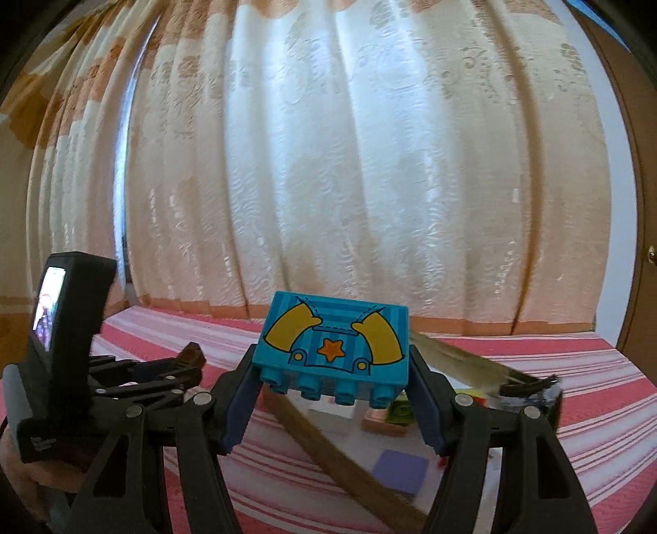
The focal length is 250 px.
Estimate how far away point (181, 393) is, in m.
0.131
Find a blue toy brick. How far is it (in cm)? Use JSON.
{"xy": [343, 349], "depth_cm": 9.9}
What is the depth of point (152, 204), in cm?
44.7
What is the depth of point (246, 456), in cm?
18.3
